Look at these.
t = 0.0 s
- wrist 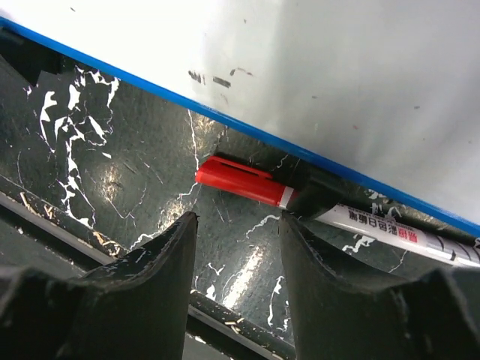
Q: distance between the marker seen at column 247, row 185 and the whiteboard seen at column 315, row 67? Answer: about 7.2 centimetres
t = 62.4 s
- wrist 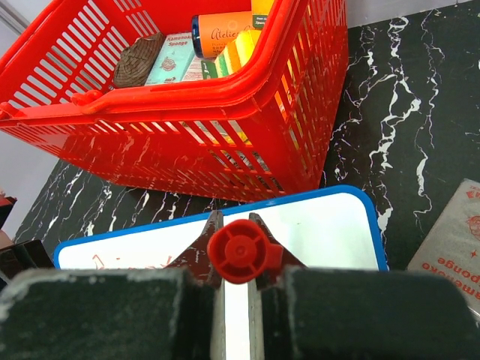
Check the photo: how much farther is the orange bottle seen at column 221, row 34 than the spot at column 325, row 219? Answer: about 17.4 centimetres
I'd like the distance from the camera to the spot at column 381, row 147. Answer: about 36.4 centimetres
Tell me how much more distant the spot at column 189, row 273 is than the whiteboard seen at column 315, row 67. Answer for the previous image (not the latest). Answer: about 5.2 centimetres
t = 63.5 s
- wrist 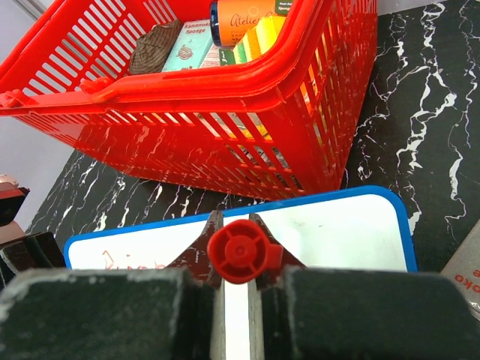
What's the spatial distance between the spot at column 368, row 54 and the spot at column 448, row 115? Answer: about 11.6 centimetres
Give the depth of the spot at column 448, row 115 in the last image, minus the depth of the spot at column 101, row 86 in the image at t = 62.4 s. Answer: -18.3 centimetres
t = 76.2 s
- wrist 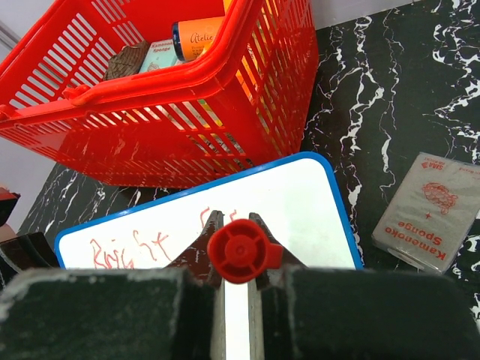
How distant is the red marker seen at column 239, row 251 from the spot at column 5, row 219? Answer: about 36.5 centimetres
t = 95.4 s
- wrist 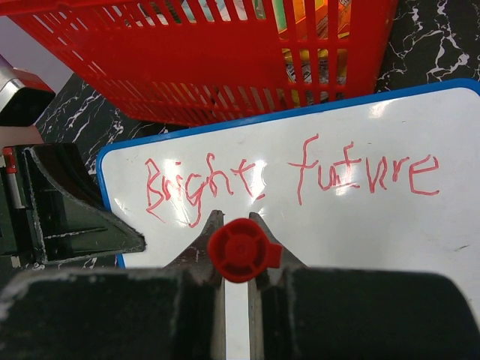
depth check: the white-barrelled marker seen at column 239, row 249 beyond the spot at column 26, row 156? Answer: no
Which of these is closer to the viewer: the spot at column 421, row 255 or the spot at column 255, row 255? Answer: the spot at column 255, row 255
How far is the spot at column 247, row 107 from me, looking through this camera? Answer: about 34.3 centimetres
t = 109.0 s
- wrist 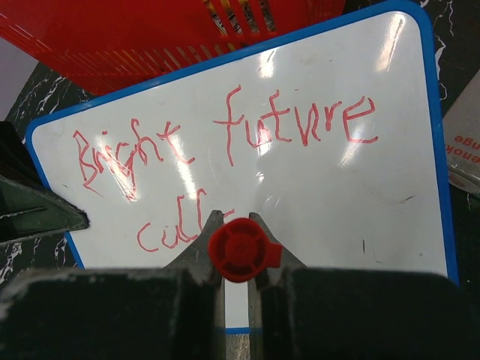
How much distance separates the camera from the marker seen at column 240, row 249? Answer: about 7.5 centimetres
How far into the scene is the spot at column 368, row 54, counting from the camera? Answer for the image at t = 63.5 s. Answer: about 35.3 centimetres
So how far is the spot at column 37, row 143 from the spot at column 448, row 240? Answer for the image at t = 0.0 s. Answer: about 23.4 centimetres
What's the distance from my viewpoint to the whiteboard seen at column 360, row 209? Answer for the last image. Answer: about 19.3 centimetres
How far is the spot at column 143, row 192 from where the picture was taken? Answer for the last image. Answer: about 23.6 centimetres
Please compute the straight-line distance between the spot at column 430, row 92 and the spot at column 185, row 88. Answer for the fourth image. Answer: about 33.9 centimetres
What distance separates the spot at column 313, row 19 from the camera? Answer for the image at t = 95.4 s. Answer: about 20.4 centimetres
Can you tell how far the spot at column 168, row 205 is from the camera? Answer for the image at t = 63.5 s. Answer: about 46.7 centimetres
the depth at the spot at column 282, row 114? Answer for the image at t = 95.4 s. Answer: about 22.0 centimetres
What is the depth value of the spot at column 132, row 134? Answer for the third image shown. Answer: about 29.3 centimetres
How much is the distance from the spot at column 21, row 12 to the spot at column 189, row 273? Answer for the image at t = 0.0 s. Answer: about 12.3 centimetres
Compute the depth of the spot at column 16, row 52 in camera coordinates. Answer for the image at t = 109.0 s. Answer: about 63.6 centimetres
